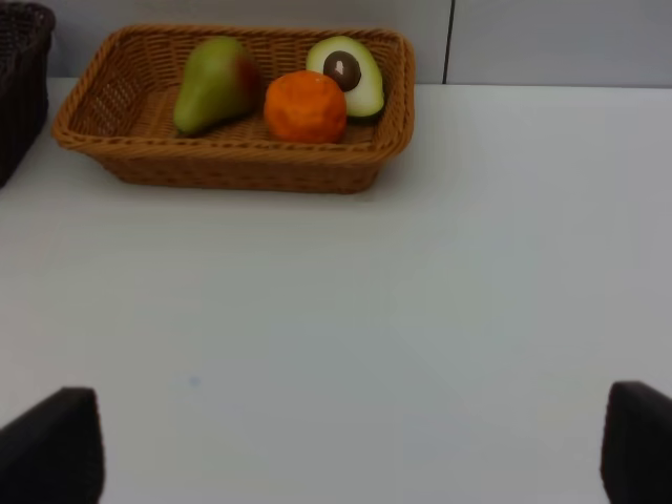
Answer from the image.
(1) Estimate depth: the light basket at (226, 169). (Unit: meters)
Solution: 0.533
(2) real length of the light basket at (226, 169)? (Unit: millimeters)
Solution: 296
